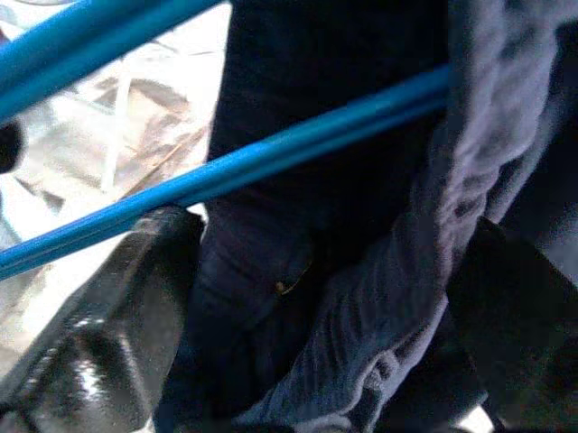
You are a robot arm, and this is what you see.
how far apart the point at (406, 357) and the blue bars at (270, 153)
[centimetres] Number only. 6.7
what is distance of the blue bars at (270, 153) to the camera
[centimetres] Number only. 8.8
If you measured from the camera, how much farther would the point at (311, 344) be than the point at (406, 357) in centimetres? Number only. 2.4
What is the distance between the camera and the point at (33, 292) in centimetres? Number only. 80.2
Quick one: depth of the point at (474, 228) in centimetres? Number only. 7.9
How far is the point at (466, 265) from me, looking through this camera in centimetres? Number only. 7.8
